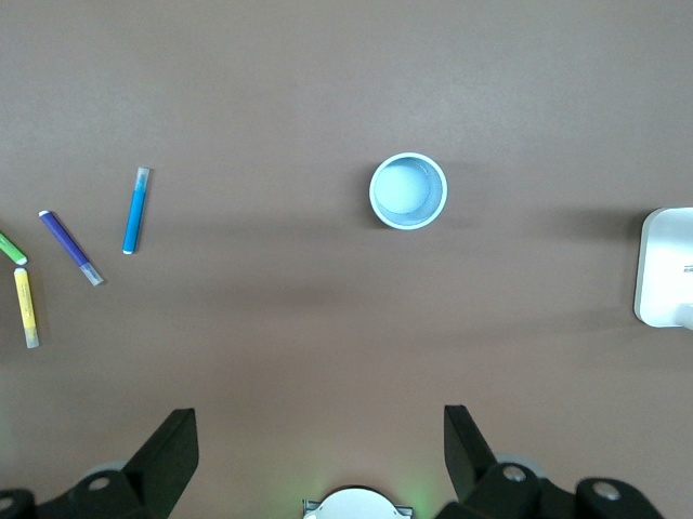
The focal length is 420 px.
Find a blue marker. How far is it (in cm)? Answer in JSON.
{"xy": [135, 210], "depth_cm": 60.6}
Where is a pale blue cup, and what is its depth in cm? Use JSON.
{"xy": [408, 193], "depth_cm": 57.6}
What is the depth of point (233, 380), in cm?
67.1
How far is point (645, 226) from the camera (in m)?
0.566
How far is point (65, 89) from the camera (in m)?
0.581
